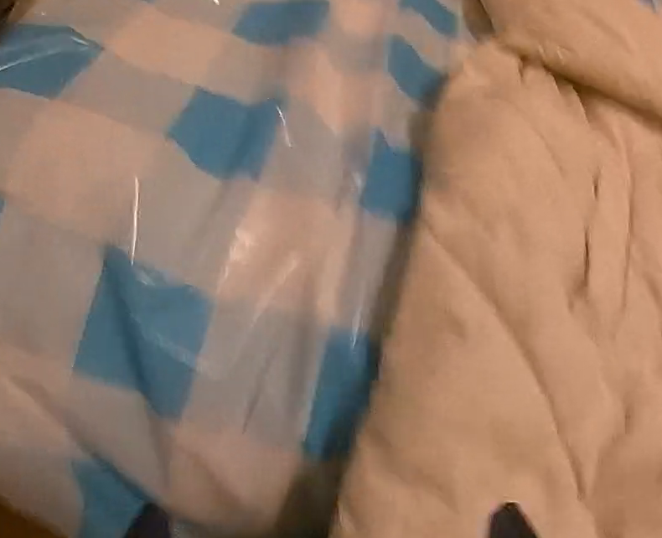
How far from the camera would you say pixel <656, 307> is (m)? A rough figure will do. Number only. 0.25
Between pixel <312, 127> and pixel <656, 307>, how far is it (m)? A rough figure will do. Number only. 0.21
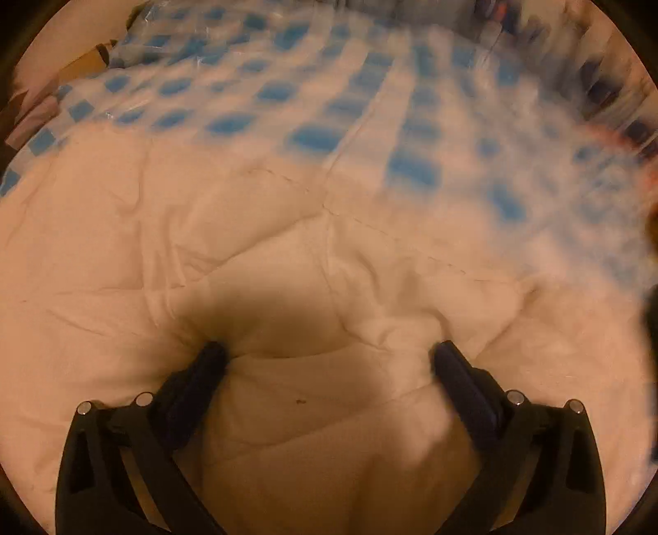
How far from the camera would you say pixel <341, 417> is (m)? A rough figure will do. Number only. 0.10
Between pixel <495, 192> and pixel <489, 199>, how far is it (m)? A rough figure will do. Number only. 0.02
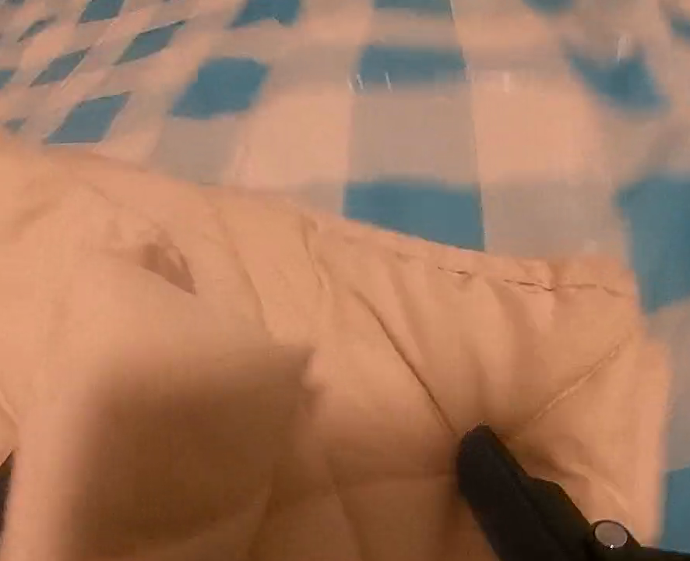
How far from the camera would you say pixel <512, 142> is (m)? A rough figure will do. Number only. 0.20
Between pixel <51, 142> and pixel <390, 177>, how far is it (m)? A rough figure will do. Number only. 0.24
